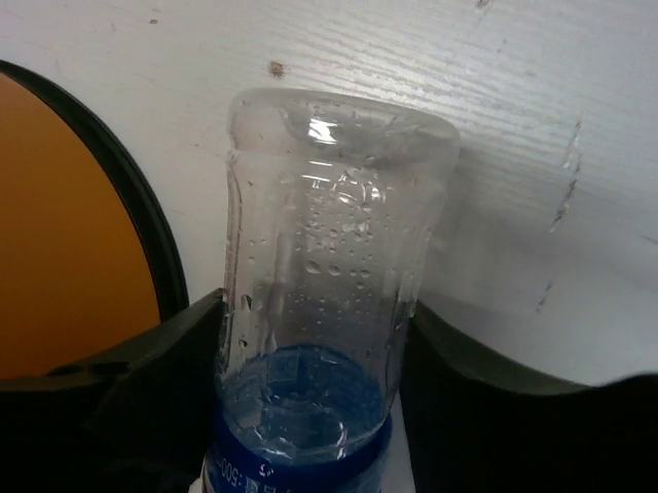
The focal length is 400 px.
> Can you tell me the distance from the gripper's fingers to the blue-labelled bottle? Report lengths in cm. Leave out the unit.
4.5
